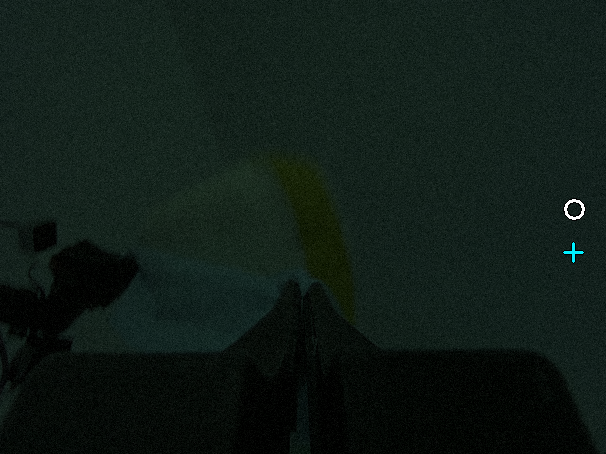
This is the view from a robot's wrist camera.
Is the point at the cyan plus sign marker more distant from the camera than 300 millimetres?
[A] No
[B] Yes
[B]
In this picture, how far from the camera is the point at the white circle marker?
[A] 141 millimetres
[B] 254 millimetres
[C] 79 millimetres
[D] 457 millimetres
[D]
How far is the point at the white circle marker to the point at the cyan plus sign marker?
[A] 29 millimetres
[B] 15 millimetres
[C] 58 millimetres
[C]
